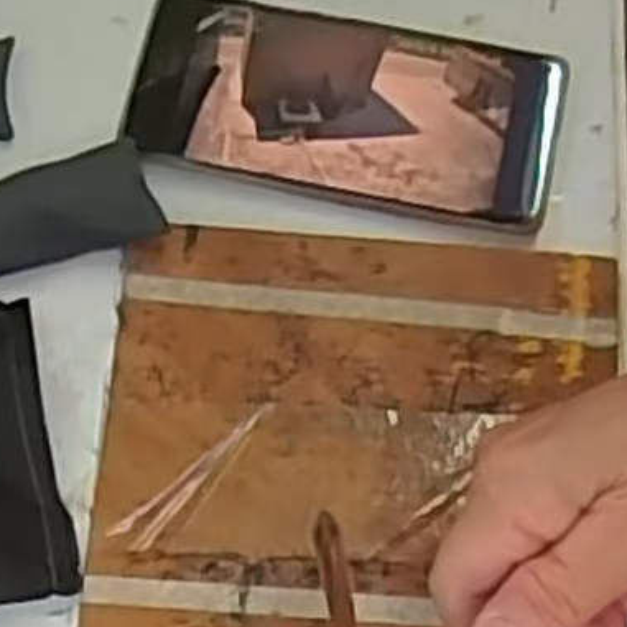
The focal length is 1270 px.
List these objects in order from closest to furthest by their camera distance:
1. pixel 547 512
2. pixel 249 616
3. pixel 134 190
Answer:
pixel 547 512
pixel 249 616
pixel 134 190

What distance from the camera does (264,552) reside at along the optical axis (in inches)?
16.63

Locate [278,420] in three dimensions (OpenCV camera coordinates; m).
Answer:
(-0.012, 0.037, 0.438)

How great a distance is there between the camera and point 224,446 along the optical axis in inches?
16.96

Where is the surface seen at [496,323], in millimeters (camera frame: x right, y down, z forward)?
(66, 4, 453)

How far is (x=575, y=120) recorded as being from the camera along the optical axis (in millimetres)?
491

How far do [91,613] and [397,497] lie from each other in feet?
0.357

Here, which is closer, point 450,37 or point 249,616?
point 249,616

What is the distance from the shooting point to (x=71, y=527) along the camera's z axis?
435mm

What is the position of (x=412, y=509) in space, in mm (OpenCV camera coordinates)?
(34, 67, 427)

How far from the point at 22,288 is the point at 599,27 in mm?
248

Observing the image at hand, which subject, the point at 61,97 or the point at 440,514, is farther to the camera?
the point at 61,97

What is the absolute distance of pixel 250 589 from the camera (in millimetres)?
417

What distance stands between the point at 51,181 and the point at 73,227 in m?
0.018

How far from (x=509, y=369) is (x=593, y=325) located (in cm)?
3.5

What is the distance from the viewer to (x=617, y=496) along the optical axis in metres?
0.310

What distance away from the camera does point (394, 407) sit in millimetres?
442

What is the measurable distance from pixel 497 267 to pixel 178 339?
11.8 centimetres

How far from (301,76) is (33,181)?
10.8 centimetres

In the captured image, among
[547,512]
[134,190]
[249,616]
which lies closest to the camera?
[547,512]

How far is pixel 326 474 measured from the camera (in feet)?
1.415

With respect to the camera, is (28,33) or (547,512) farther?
(28,33)

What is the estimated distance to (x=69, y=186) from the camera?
462mm
